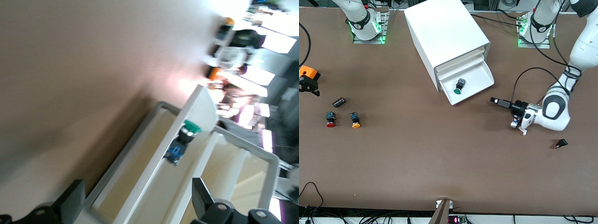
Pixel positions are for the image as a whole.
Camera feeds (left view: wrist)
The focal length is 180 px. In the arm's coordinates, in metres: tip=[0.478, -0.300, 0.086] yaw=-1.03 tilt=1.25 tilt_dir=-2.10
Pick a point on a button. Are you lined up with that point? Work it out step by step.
Button: pixel (183, 140)
Where the gripper would land, going straight down: (66, 131)
Offset right in the image: about 0.112 m
Offset up in the image: about -0.136 m
Image right, in the arm's axes = (cos(yaw), sin(yaw)) = (cos(-1.03), sin(-1.03)) = (0.515, -0.857)
Image up, in the arm's axes = (-sin(yaw), cos(yaw)) = (0.857, 0.515)
Move = offset right * image right + offset up * image up = 0.112 * (0.515, -0.857) + (-0.136) * (0.857, 0.515) = (-0.059, -0.166) m
New position = tip + move = (0.478, -0.300) + (-0.059, -0.166) = (0.419, -0.466) m
Length of the move = sqrt((-0.059)^2 + (-0.166)^2) = 0.176 m
Lined up (within 0.02 m)? 0.176 >= 0.02, so no
